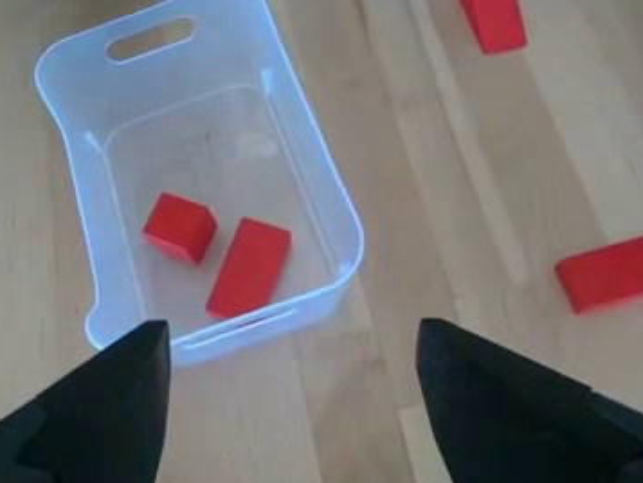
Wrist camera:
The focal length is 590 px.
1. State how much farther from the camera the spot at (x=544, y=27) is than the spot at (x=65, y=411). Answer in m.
approx. 0.347 meters
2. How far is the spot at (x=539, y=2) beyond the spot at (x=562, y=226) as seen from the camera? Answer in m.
approx. 0.061 meters
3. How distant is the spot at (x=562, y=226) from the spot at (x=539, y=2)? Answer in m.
approx. 0.166 meters
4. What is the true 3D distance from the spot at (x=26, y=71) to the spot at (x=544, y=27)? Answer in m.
approx. 0.373 meters
